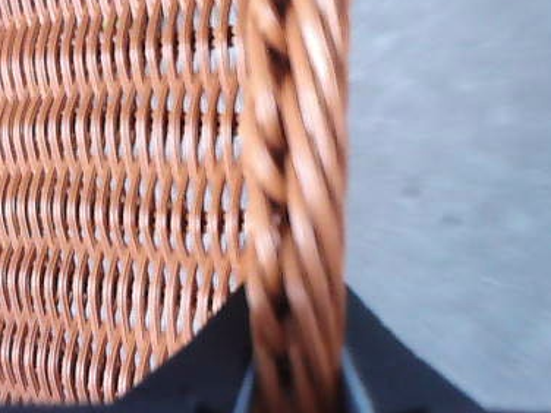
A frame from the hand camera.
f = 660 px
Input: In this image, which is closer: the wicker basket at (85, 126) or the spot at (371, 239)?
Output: Looks like the wicker basket at (85, 126).
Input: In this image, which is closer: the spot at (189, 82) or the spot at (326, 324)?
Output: Looks like the spot at (326, 324).
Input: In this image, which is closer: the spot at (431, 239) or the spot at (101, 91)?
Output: Looks like the spot at (101, 91).
